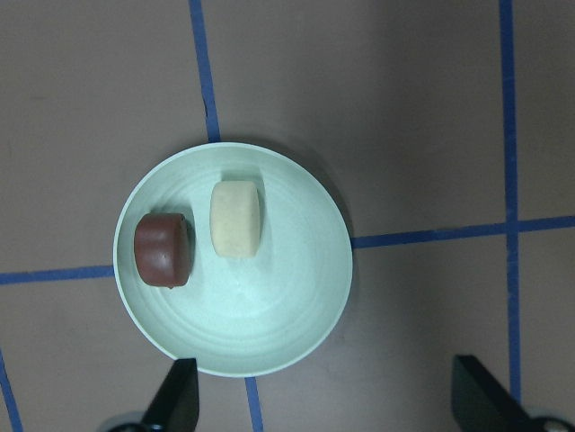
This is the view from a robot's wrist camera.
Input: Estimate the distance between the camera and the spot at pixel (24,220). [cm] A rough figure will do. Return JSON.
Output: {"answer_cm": 37}
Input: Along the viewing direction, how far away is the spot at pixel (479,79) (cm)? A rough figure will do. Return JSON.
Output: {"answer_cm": 33}
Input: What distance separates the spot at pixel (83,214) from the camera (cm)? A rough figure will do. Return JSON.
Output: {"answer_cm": 37}
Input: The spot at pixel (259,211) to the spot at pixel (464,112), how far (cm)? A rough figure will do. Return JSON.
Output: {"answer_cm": 19}
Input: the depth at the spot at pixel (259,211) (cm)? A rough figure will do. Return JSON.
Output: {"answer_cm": 34}
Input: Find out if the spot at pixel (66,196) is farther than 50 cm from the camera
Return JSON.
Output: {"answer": false}
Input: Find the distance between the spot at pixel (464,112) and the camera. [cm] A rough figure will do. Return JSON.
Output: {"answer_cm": 34}
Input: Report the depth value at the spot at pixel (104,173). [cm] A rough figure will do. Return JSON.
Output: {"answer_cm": 36}
